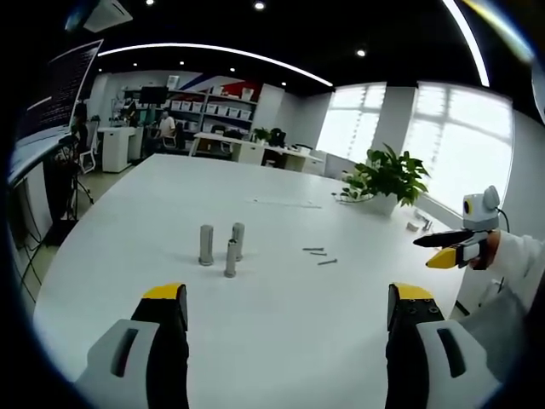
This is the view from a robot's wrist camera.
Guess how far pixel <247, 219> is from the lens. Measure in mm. 437 millimetres.
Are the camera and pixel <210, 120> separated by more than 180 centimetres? Yes.
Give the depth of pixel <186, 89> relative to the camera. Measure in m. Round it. 3.99 metres.
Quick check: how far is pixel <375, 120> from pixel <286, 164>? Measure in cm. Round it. 210 centimetres.
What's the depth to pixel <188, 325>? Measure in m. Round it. 0.15 metres.
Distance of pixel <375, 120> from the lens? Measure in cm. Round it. 277 centimetres.
